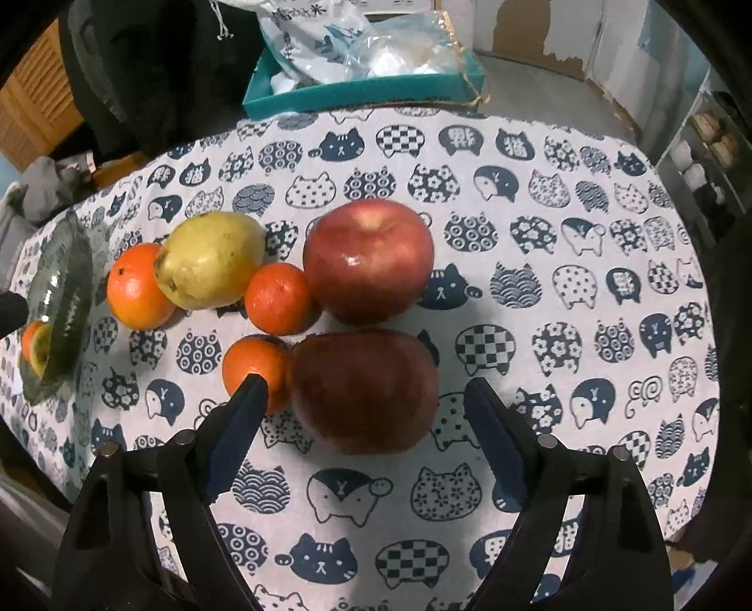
[INFO] required jaw opening for the dark red apple at x=364, y=391: 6.7 cm.
[INFO] farther target (the dark red apple at x=364, y=391, the orange at x=137, y=302): The orange.
[INFO] the cat-print cloth at x=565, y=291 depth from viewpoint: 17.5 cm.
[INFO] the yellow pear at x=205, y=266 observed depth: 14.2 cm.
